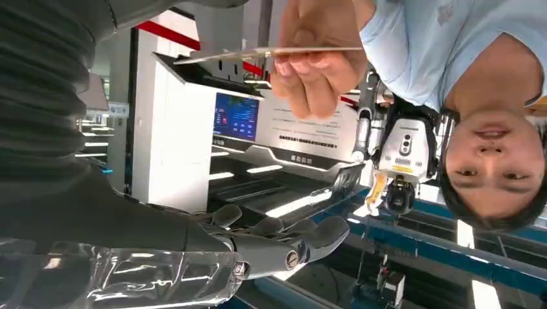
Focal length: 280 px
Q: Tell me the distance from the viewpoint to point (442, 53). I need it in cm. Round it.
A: Close to 56 cm.
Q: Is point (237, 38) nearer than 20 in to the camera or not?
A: No
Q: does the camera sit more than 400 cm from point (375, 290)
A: No
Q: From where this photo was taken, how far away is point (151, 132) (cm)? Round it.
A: 235 cm or so.
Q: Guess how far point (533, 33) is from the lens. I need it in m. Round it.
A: 0.47 m, roughly.
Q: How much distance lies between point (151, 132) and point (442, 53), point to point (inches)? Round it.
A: Looks like 89 in.
